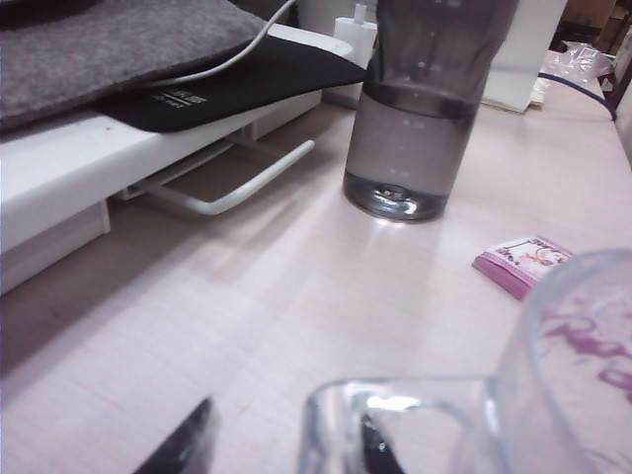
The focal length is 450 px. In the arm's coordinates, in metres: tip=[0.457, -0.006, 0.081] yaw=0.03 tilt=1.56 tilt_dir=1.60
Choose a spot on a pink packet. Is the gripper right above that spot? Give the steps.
Pink packet: at (524, 262)
Going straight down, the gripper lands: below the picture
Gap right in the picture ≈ 0.121 m
Gap up in the picture ≈ 0.143 m
Picture right, in the arm's axes = (cos(yaw), sin(yaw)) = (cos(0.03), sin(0.03)) = (1.000, 0.030)
Picture up, in the arm's axes = (-sin(yaw), cos(yaw)) = (-0.030, 1.000)
Move = gap right · picture right + gap up · picture up = 0.121 · (1.000, 0.030) + 0.143 · (-0.030, 1.000) = (0.117, 0.147) m
New position = tip + move = (0.457, -0.006) + (0.117, 0.147) = (0.574, 0.141) m
Distance to move = √(0.117² + 0.147²) = 0.188 m
Lined up (within 0.02 m)? 0.188 ≥ 0.02, so no
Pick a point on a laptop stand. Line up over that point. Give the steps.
Laptop stand: at (259, 182)
Going straight down, the gripper lands: below the picture
Gap right in the picture ≈ -0.024 m
Gap up in the picture ≈ 0.143 m
Picture right, in the arm's axes = (cos(yaw), sin(yaw)) = (cos(0.03), sin(0.03)) = (1.000, 0.030)
Picture up, in the arm's axes = (-sin(yaw), cos(yaw)) = (-0.030, 1.000)
Move = gap right · picture right + gap up · picture up = -0.024 · (1.000, 0.030) + 0.143 · (-0.030, 1.000) = (-0.028, 0.142) m
New position = tip + move = (0.457, -0.006) + (-0.028, 0.142) = (0.429, 0.136) m
Distance to move = √((-0.028)² + 0.142²) = 0.145 m
Lined up to begin with (within 0.02 m)? 0.145 ≥ 0.02, so no
